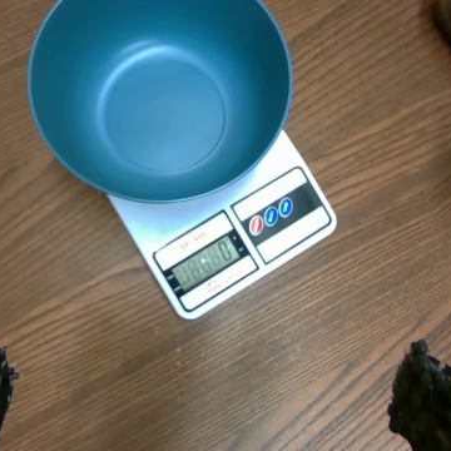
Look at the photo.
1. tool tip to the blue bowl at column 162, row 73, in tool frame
left: 2 in, up: 2 in, forward: 11 in
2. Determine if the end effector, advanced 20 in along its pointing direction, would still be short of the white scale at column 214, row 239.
no
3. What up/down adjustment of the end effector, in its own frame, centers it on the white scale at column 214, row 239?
down: 3 in
